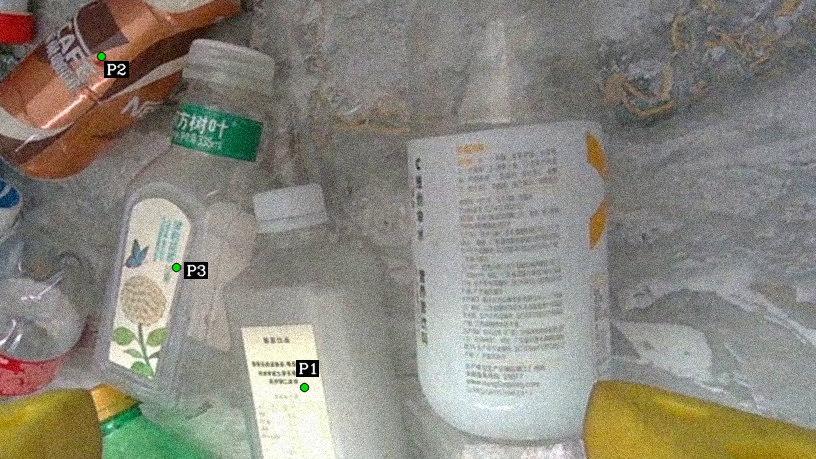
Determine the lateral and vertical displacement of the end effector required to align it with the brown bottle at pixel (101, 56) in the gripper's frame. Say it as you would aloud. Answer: Left by eleven centimetres; up by one centimetre.
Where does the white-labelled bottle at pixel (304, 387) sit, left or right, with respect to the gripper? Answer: Left.
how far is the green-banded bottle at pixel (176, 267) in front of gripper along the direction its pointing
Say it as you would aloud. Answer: Fourteen centimetres.
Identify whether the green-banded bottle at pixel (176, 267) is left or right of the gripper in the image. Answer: Left.
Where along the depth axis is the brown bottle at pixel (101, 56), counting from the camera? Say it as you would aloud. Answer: Twenty-six centimetres.
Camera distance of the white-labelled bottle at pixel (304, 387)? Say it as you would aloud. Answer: Twenty-three centimetres.
